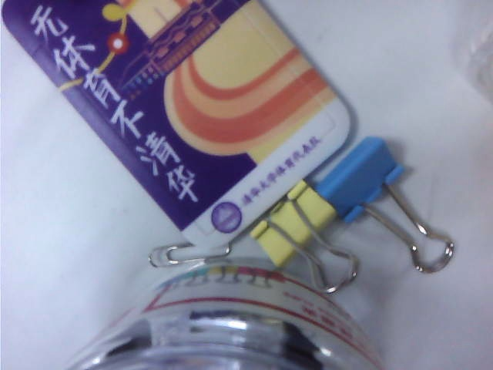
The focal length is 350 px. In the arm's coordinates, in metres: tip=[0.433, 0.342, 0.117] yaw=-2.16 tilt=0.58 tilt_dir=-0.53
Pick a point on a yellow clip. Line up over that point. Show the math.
Yellow clip: pixel (320, 213)
Going straight down, the gripper lands at: (218, 320)
Gap right in the picture ≈ 0.030 m
Gap up in the picture ≈ 0.029 m
Picture right, in the arm's axes = (cos(yaw), sin(yaw)) = (cos(-2.16), sin(-2.16)) = (-0.556, -0.831)
Picture up, in the arm's axes = (-sin(yaw), cos(yaw)) = (0.831, -0.556)
Move = gap right · picture right + gap up · picture up = 0.030 · (-0.556, -0.831) + 0.029 · (0.831, -0.556) = (0.007, -0.041) m
Target = tip + move = (0.433, 0.342) + (0.007, -0.041) = (0.440, 0.301) m
Distance to move = √(0.007² + (-0.041)²) = 0.042 m
Lined up before the move (within 0.02 m)? 0.042 ≥ 0.02, so no
